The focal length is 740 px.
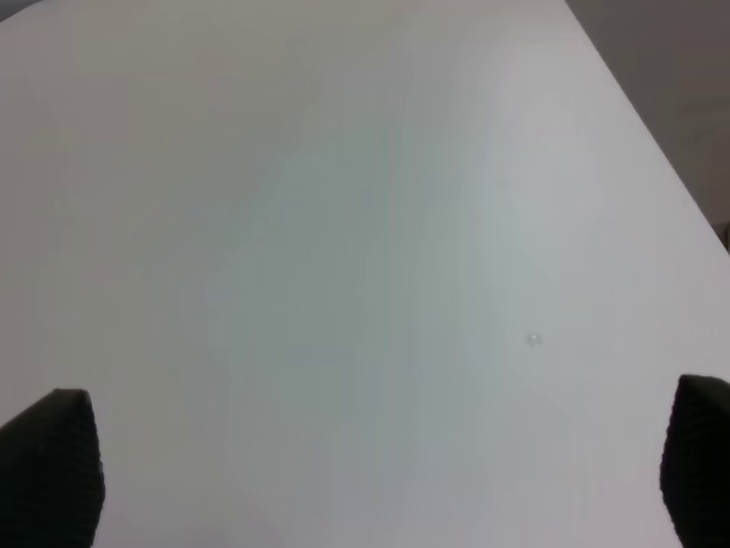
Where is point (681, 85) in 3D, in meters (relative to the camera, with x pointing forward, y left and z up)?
(0.867, -0.367, 0.219)

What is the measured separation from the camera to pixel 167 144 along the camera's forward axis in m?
0.516

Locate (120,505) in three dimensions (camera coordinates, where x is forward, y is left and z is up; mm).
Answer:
(360, 118, -112)

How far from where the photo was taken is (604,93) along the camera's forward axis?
523mm

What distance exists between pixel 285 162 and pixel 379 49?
0.445 feet

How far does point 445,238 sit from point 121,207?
210mm

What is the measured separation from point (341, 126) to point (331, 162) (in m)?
0.036

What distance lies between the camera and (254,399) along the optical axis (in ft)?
1.281

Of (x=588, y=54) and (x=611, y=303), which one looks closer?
(x=611, y=303)

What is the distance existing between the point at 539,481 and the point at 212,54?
402 millimetres

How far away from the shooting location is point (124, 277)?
0.445 m

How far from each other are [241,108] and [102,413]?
24.6 cm

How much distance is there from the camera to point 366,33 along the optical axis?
581mm

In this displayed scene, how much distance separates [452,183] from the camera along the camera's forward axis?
478mm

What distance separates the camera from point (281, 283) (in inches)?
17.16

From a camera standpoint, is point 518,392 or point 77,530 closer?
point 77,530

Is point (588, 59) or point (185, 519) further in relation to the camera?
point (588, 59)

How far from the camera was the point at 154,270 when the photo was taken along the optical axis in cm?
44.7

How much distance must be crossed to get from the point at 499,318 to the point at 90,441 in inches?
12.59

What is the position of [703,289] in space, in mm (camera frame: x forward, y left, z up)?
(417, -189, -9)

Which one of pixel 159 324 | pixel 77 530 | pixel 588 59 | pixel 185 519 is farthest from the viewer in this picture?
pixel 588 59

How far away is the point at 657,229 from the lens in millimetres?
445

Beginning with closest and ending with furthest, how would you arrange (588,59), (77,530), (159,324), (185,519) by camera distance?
1. (77,530)
2. (185,519)
3. (159,324)
4. (588,59)
